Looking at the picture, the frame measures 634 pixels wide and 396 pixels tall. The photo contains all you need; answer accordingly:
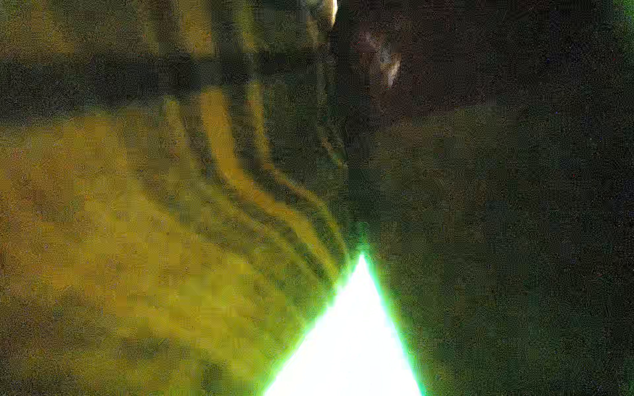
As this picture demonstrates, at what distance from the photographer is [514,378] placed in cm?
4.7

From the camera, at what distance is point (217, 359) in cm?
5.2

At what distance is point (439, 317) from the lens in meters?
0.058

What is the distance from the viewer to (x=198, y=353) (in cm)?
4.9

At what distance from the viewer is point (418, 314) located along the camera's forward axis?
6.3 cm

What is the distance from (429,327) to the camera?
0.060 m

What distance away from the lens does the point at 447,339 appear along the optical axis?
5.7cm

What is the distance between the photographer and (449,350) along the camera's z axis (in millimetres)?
56

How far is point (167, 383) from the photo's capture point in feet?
0.149
